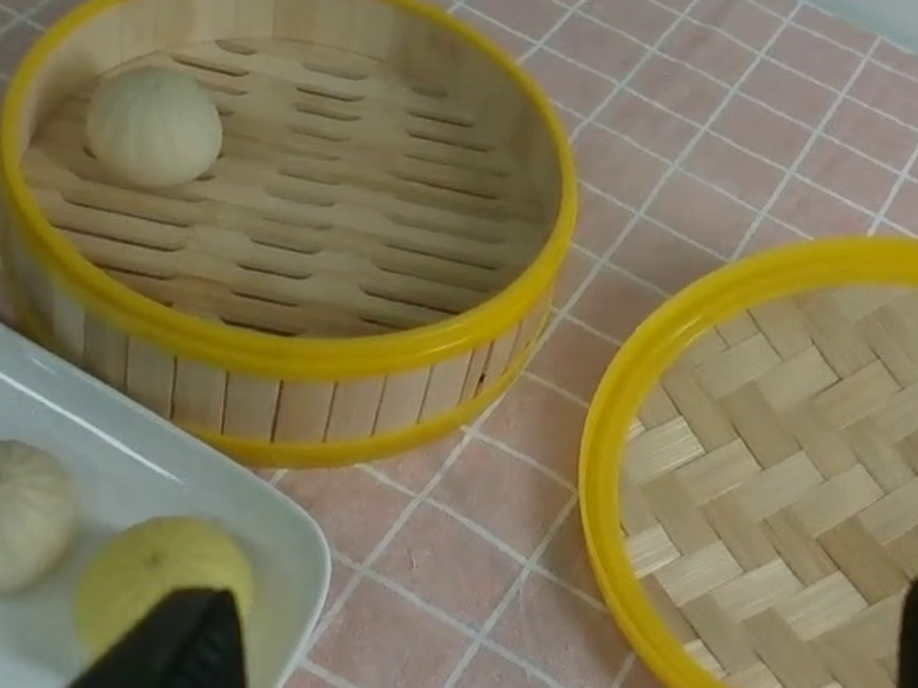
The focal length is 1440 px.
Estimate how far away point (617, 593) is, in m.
0.518
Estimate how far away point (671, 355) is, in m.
0.591
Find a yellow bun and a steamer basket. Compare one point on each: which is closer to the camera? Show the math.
Yellow bun: pixel (170, 556), depth ≈ 45.6 cm
Steamer basket: pixel (297, 297), depth ≈ 57.0 cm
Compare the depths: 45.6 < 57.0
Answer: yellow bun
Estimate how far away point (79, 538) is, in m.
0.495
